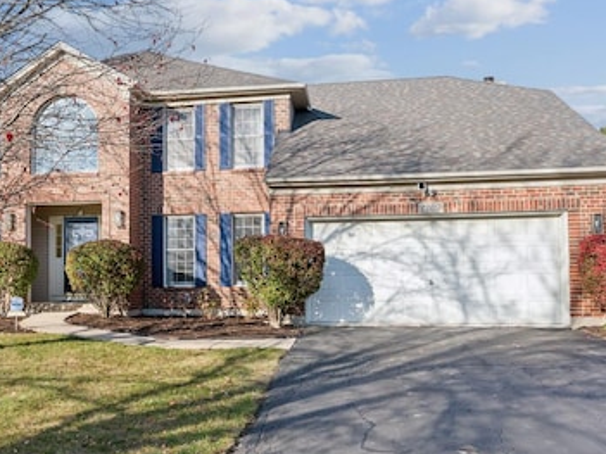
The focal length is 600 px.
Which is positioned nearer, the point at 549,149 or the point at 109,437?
the point at 109,437

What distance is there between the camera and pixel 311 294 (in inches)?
462

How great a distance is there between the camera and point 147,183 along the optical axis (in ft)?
45.3

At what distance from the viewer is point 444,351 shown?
9.44 metres

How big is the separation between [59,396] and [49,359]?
6.81 ft

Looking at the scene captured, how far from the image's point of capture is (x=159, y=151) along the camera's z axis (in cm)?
1385

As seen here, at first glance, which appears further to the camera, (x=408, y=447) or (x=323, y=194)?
(x=323, y=194)

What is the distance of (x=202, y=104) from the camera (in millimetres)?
13797

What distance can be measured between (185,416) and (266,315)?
7269 millimetres

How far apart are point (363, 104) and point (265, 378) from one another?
1075 centimetres

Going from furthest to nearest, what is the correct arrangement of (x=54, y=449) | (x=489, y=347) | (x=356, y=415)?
(x=489, y=347) → (x=356, y=415) → (x=54, y=449)

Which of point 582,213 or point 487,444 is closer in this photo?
point 487,444

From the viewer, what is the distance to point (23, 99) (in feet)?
24.2

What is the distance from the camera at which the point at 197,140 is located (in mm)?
13811

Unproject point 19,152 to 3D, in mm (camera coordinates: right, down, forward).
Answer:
(-4010, -1059, 8090)

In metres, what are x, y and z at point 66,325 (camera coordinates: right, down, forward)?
(-4.66, 1.94, 11.29)

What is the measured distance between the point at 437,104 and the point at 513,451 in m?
12.4

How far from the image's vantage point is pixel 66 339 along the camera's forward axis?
966 centimetres

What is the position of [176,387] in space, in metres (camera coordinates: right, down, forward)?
(-1.40, 1.78, 6.46)

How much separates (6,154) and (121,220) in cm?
527

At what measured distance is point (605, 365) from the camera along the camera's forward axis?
8.49 meters

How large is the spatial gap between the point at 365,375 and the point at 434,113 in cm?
959

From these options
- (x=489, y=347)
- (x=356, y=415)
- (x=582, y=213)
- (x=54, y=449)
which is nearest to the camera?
(x=54, y=449)
